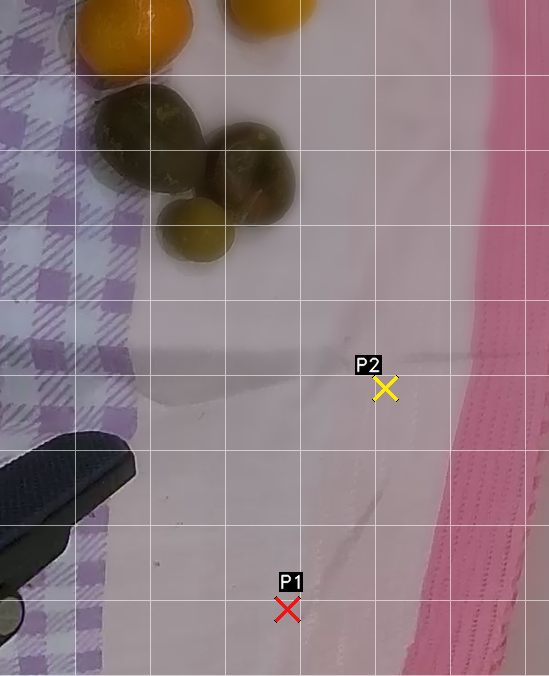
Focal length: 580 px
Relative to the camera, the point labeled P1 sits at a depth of 12in.
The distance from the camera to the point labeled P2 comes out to 13in.
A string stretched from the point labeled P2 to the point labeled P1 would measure 5in.
